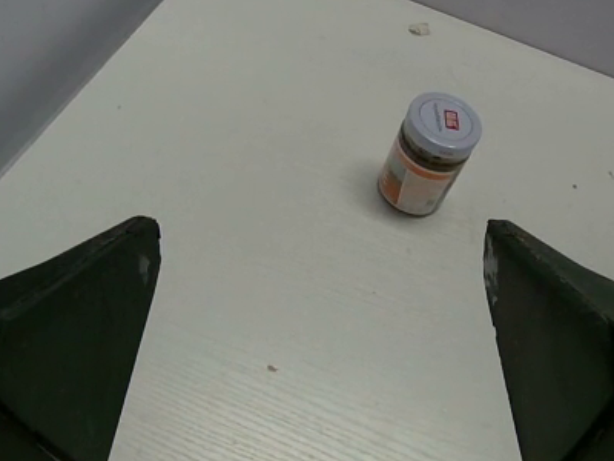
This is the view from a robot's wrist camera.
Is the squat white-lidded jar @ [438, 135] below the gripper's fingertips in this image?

No.

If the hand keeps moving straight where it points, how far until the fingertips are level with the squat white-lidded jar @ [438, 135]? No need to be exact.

Around 9 inches to go.

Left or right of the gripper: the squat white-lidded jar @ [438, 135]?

Right!

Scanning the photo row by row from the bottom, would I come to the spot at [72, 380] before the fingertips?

Yes.

